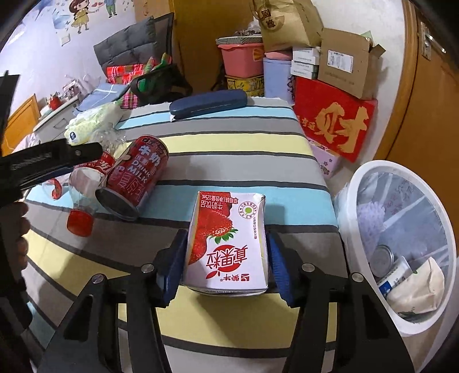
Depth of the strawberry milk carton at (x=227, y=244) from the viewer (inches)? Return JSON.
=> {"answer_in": 3.9}
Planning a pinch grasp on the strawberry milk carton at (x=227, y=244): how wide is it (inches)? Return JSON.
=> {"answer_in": 1.9}
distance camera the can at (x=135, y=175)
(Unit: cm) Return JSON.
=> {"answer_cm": 14.1}
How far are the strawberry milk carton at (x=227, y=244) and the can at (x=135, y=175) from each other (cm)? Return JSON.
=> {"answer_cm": 10.1}
